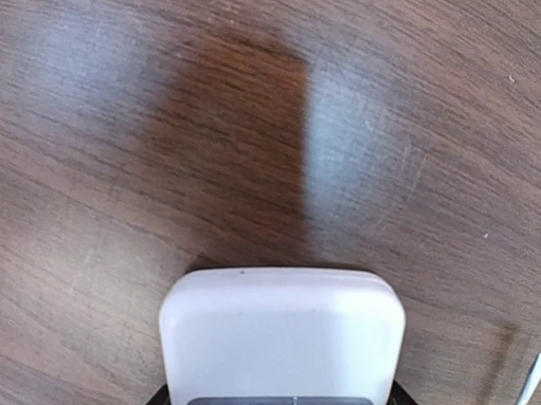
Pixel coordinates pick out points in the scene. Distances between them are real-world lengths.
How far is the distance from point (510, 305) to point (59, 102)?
0.14m

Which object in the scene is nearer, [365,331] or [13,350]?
[365,331]

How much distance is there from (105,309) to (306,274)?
0.183 ft

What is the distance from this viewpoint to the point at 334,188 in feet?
0.27

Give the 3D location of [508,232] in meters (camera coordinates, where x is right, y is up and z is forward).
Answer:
(0.067, -0.008, 0.085)

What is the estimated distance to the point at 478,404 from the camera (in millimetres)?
98

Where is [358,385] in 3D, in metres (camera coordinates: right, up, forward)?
(0.020, -0.042, 0.073)

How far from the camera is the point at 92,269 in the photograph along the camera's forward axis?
86 millimetres

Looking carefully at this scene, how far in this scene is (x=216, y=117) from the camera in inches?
3.10

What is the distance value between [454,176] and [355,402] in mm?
60

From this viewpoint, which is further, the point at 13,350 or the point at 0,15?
the point at 13,350

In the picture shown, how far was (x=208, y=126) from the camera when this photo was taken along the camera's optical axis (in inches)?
3.11

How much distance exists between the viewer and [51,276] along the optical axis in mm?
86

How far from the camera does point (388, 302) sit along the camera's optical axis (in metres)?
0.07

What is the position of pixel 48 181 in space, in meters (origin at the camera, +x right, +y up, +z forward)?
(-0.058, 0.006, 0.081)

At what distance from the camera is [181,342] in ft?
0.23

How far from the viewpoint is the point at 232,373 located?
0.236 ft

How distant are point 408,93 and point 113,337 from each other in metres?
0.10

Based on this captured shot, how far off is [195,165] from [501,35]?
0.282ft
